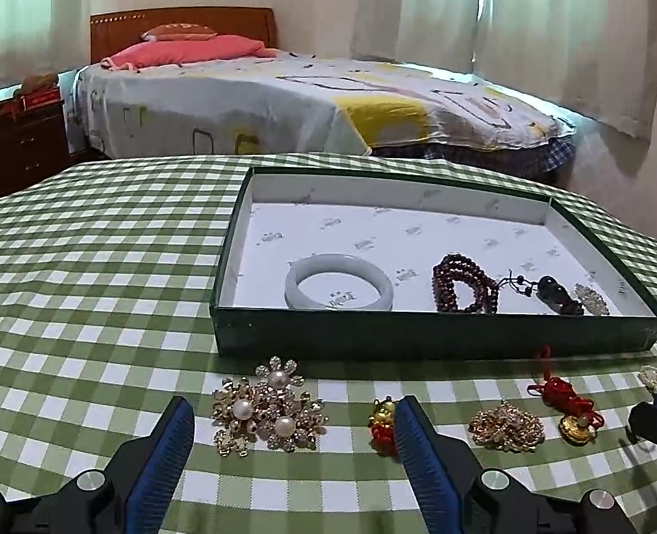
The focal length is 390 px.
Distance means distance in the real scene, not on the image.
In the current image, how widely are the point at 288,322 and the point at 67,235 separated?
0.829 feet

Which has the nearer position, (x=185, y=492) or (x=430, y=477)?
(x=430, y=477)

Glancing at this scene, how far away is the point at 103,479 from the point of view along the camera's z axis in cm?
6.2

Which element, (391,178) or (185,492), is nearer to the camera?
(185,492)

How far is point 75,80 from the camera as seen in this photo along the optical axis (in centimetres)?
169.0

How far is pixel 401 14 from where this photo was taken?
173.8 cm

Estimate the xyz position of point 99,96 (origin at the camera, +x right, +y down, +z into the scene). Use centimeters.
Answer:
(-97.7, -78.3, 137.7)

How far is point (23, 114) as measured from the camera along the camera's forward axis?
1384 millimetres

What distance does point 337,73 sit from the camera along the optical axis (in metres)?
1.09

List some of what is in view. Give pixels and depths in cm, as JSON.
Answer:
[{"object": "pearl brooch", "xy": [270, 415], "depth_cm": 15.9}]

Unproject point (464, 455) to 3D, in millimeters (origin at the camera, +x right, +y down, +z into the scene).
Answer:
(35, 45, 84)

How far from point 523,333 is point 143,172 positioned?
42.7 centimetres

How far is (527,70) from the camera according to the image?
1430mm

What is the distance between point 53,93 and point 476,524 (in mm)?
2247

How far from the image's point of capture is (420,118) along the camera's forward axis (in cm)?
67.4

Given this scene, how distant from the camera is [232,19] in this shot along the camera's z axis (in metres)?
2.31

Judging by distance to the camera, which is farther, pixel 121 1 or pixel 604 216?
pixel 121 1

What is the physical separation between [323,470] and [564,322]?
0.16 m
